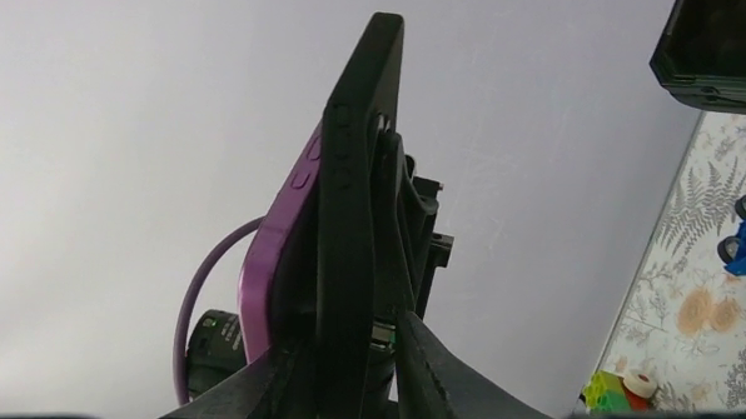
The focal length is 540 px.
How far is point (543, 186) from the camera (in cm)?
69.8
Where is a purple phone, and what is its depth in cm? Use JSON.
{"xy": [275, 245], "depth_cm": 11.8}
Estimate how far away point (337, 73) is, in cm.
69.2
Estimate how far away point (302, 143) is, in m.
0.708
